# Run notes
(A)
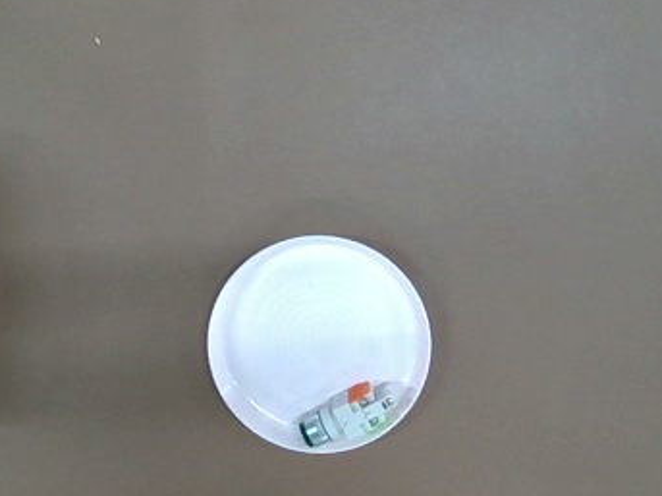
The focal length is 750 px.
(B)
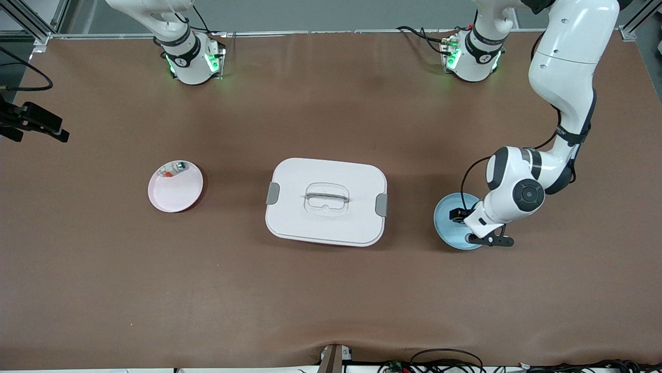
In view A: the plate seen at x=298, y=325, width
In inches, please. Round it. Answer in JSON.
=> {"estimate_in": 7}
